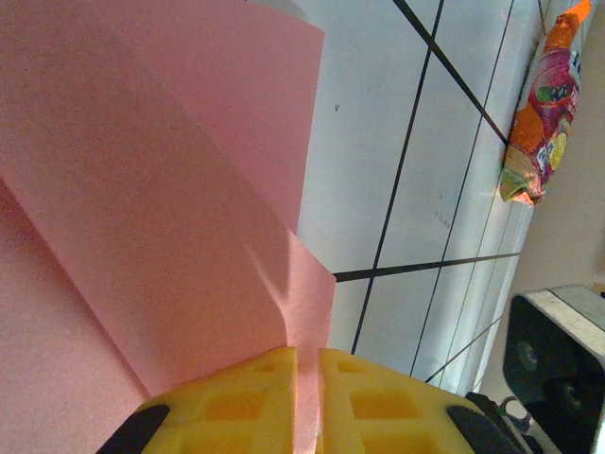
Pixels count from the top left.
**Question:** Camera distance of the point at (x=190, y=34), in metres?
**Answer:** 0.073 metres

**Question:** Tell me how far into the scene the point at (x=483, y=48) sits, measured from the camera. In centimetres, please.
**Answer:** 20.6 centimetres

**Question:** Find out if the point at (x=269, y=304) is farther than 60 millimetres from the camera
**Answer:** yes

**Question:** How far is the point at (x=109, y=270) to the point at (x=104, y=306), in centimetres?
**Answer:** 0.7 centimetres

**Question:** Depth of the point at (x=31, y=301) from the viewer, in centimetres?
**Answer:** 6.3 centimetres

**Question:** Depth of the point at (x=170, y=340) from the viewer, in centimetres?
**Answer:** 7.5 centimetres

